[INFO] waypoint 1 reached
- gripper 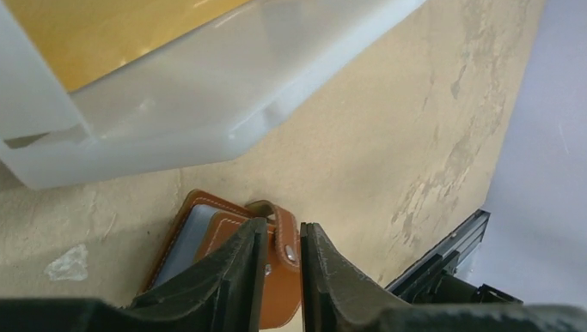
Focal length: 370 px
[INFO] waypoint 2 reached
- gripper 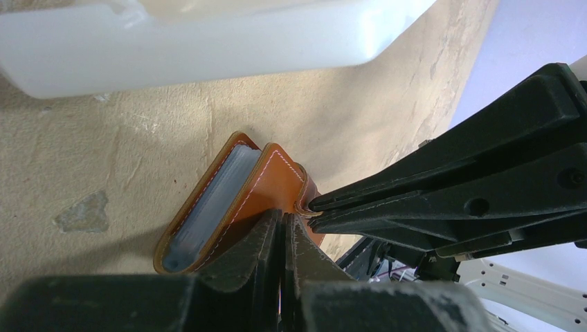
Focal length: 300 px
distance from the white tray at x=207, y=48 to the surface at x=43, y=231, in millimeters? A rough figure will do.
around 88 mm
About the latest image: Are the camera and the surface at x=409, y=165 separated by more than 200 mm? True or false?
false
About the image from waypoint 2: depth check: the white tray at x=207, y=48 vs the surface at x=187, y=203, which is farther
the surface at x=187, y=203
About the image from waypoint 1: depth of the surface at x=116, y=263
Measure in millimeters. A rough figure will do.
around 170 mm
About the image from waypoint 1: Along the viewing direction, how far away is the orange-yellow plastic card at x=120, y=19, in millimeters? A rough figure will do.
around 129 mm
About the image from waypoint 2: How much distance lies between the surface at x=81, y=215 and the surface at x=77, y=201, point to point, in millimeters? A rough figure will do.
around 6 mm
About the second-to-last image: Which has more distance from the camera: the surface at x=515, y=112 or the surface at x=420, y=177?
the surface at x=515, y=112
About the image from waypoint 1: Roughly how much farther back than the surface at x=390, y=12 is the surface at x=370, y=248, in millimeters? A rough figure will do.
around 252 mm
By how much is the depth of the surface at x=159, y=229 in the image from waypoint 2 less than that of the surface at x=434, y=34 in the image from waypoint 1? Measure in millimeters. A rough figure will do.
214 mm
